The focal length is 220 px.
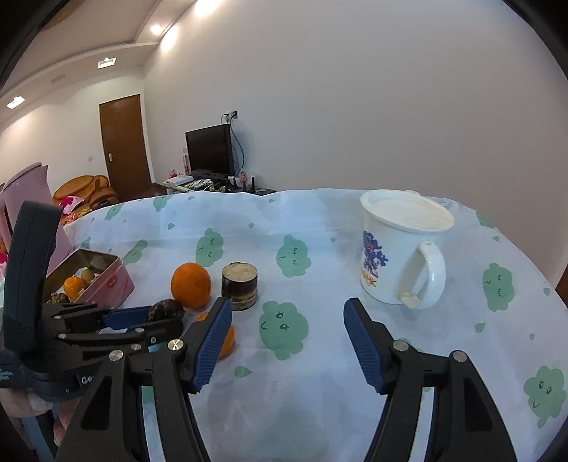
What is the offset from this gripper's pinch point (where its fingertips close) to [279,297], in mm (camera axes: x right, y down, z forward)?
(-9, 18, 94)

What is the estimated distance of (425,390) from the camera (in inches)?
4.63

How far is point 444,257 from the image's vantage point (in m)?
0.23

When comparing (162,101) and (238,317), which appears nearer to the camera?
(238,317)

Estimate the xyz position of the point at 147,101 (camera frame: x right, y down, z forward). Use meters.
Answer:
(-2.536, -2.595, 2.698)

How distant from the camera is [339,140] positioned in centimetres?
111.5

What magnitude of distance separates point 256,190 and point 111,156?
3502 mm

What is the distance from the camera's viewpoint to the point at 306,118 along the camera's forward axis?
3.876ft

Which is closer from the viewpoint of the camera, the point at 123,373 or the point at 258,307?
the point at 123,373

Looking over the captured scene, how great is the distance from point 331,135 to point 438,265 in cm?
119.3

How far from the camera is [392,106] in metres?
0.83

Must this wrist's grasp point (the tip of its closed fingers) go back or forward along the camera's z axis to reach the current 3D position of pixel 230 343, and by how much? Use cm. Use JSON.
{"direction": "forward", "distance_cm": 3.5}

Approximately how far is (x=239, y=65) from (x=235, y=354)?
192.0cm

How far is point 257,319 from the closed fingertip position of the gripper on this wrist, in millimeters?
82

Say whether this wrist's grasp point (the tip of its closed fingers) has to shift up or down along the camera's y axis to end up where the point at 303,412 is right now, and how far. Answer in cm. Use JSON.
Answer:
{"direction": "down", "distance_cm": 8.1}

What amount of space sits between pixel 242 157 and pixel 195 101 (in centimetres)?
101.5

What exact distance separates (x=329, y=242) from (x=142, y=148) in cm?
454.6

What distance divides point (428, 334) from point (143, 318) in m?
0.27

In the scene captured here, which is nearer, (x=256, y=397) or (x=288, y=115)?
(x=256, y=397)

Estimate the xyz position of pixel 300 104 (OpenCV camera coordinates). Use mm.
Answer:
(84, -875, 1153)

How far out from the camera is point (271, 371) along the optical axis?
15.1 cm

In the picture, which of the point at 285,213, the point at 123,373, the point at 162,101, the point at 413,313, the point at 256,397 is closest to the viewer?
the point at 123,373

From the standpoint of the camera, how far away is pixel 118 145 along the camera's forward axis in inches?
111.62

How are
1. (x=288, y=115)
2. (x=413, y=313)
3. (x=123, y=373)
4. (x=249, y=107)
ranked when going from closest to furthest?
(x=123, y=373) → (x=413, y=313) → (x=288, y=115) → (x=249, y=107)

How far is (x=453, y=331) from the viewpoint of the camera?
0.16 m

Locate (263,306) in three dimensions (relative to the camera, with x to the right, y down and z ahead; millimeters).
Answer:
(-24, 61, 213)

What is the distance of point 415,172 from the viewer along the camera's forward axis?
91.5 centimetres
